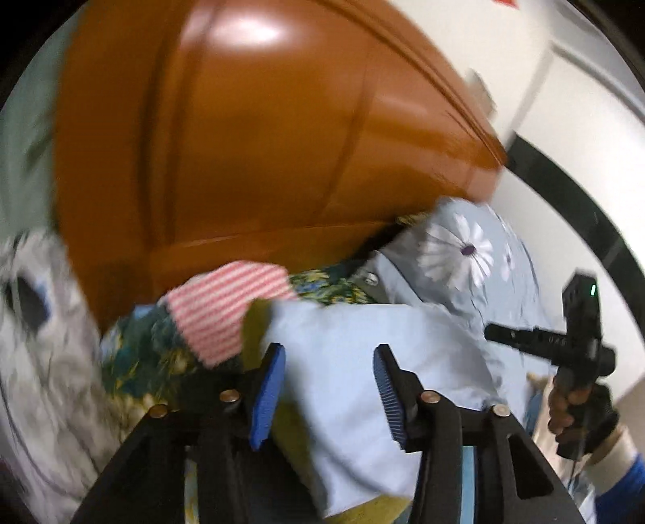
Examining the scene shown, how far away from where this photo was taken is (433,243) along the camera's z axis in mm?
502

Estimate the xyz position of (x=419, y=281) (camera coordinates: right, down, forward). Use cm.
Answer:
(20.9, 0.1, 52.3)

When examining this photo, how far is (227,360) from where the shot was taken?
33.5 centimetres

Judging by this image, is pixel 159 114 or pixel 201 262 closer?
pixel 159 114

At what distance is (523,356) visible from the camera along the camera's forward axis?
2.123ft

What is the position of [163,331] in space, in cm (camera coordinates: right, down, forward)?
(-24.5, 7.6, 31.3)

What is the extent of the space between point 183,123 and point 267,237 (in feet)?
0.793

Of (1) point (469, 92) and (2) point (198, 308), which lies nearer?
(2) point (198, 308)

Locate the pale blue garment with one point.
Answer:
(342, 363)

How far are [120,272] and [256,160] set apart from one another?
0.251 metres

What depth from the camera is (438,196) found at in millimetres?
693

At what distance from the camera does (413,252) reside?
0.525m

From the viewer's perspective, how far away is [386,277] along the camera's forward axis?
538mm

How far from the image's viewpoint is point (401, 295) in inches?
20.75

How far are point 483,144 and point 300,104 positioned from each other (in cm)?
82.6

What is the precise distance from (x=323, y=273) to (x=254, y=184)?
29.7 cm

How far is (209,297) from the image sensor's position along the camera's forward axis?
360 millimetres

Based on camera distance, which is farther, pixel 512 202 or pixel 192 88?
pixel 512 202
